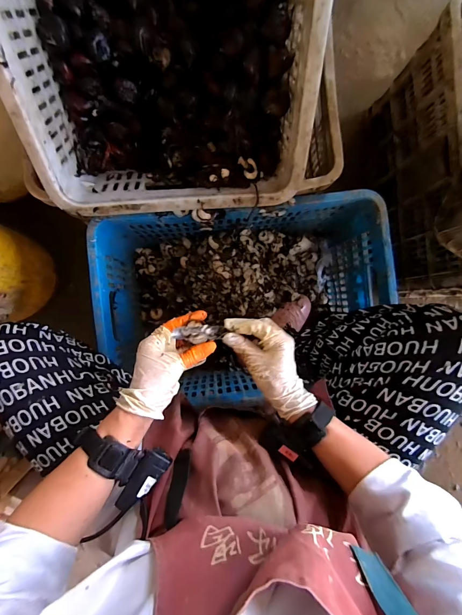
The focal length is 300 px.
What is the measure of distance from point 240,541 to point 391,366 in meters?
0.274

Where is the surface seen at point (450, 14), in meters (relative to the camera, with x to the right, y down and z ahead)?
(0.380, -0.507, 0.518)

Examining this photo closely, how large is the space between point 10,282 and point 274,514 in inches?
23.62

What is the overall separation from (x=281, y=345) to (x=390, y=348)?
0.152 meters

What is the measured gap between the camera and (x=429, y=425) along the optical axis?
0.378 m

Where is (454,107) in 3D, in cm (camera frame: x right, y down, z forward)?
(38.5, -34.5, 51.6)

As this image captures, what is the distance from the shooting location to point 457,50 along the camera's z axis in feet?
1.667

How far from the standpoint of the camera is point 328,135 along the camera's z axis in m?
0.503

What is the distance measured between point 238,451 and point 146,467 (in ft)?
0.382

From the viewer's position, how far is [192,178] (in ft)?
1.601

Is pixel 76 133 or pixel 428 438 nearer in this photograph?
pixel 428 438

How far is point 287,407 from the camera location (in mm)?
377

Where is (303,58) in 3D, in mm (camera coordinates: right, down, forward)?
(84, -289, 348)

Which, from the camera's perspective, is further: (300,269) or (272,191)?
(300,269)

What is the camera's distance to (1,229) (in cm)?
57.5

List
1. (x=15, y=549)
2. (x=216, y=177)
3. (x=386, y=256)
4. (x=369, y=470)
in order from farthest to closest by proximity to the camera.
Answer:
1. (x=386, y=256)
2. (x=216, y=177)
3. (x=369, y=470)
4. (x=15, y=549)

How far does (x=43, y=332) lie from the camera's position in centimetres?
45.1

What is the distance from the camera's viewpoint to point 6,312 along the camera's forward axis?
54.6cm

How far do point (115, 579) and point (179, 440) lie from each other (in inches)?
6.60

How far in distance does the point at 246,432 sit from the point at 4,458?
48.5 centimetres

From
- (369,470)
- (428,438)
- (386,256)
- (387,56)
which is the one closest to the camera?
(369,470)

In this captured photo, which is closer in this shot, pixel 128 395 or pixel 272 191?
pixel 128 395

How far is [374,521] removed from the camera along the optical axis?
321mm
